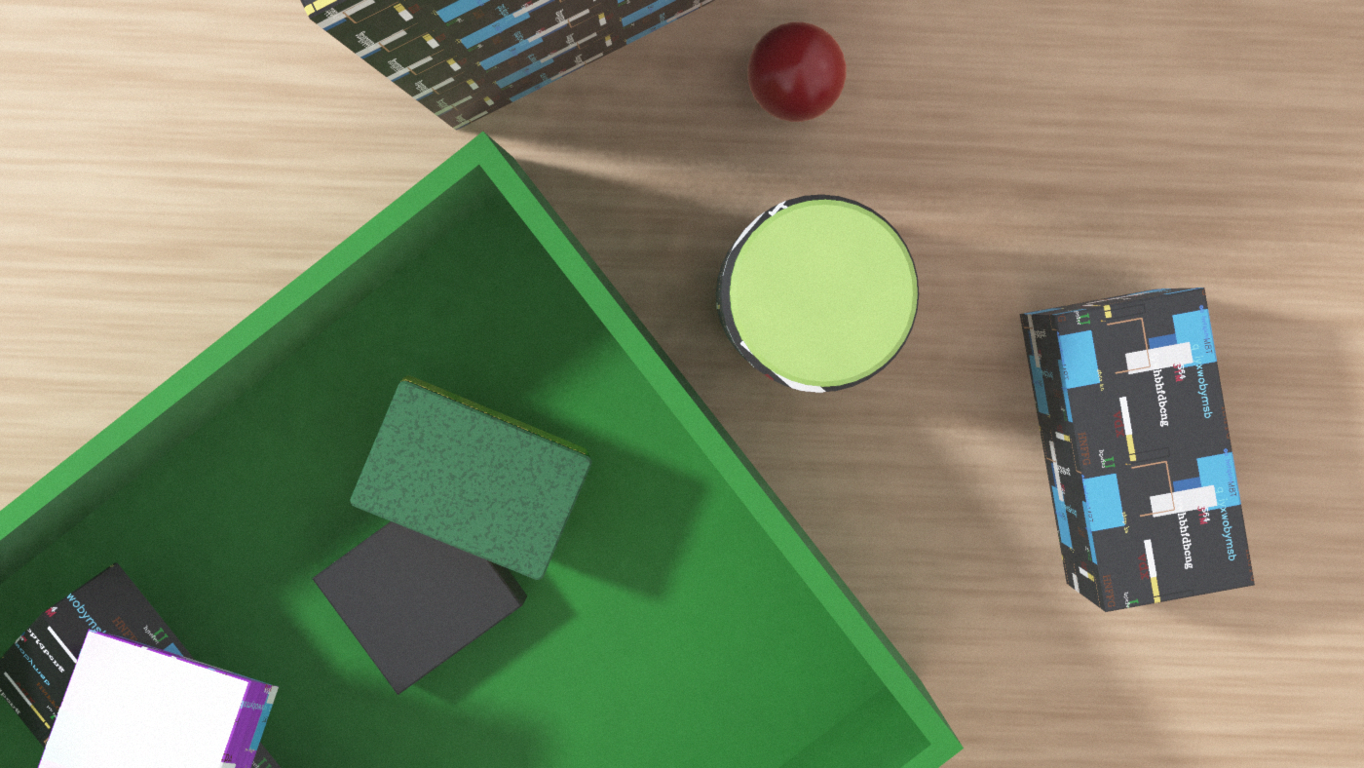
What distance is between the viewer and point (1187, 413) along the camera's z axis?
2.339ft

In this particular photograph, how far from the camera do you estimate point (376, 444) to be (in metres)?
0.720

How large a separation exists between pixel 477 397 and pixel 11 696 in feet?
0.786

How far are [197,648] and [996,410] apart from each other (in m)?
0.377

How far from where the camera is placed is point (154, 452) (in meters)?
0.753

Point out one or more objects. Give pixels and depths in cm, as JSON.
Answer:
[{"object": "ball", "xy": [796, 71], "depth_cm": 73.8}, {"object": "box", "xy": [1138, 447], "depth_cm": 71.4}]

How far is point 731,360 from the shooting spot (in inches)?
30.97

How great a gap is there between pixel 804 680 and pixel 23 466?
36.6 centimetres

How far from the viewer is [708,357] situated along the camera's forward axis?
30.97 inches

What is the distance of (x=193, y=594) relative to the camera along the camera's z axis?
78.9 cm

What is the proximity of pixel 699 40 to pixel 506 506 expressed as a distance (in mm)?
226

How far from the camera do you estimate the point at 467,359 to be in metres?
0.784

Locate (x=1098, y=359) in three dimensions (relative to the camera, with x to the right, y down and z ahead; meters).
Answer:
(0.170, -0.010, 0.712)

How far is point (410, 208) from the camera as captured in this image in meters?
0.664

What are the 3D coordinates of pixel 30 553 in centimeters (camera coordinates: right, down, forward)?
(-28.5, 7.4, 76.5)

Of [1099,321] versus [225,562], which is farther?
[225,562]

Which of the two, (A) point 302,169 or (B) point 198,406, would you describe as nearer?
(B) point 198,406
